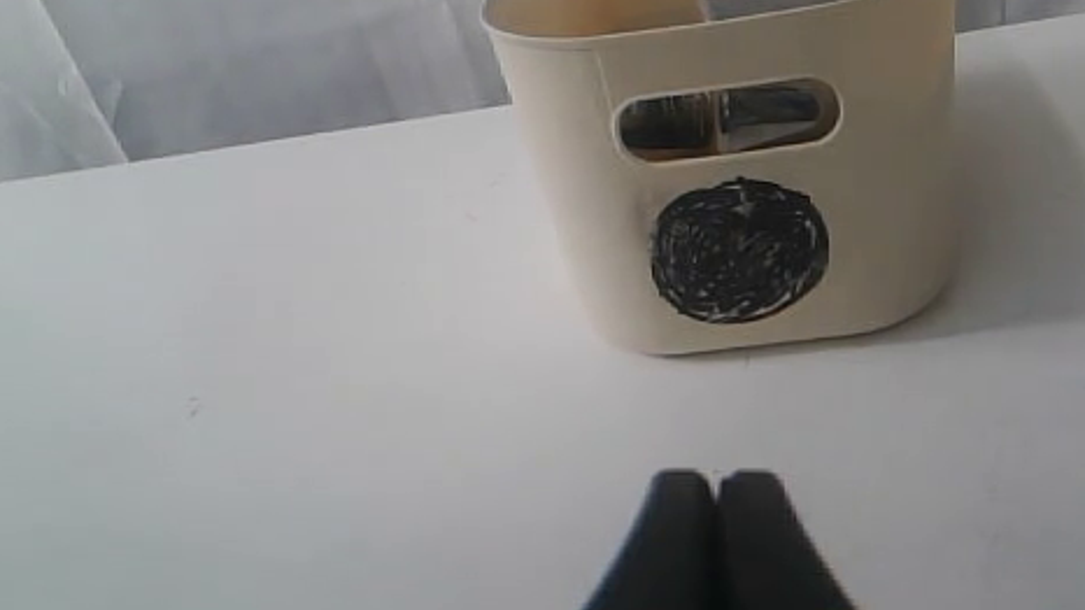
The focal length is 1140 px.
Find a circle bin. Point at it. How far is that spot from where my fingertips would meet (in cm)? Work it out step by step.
Where the fingertips would meet: at (715, 554), depth ≈ 12.0 cm
Circle bin: at (799, 240), depth ≈ 42.1 cm
Forward = object depth − fingertip depth = 42.1 − 12.0 = 30.1 cm
Right of the fingertips ≈ 3.5 cm
Down from the fingertips ≈ -3.5 cm
Total distance = √(forward² + right² + down²) = √(30.1² + 3.5² + (-3.5)²) = 30.5 cm
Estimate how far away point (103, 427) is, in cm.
49.1
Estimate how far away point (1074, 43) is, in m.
0.674
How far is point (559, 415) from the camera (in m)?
0.443
